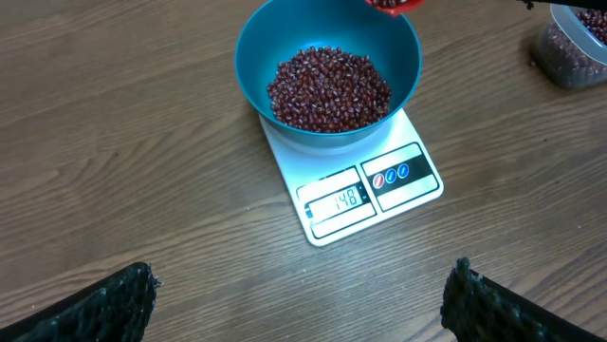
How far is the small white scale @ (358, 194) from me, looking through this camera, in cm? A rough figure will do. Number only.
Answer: 32
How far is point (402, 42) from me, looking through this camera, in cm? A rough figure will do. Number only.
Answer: 30
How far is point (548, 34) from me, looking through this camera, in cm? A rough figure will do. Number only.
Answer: 35
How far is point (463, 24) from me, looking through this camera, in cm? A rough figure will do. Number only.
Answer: 41
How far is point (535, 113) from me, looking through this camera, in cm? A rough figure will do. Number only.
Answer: 36
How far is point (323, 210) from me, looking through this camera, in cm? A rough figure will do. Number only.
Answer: 31
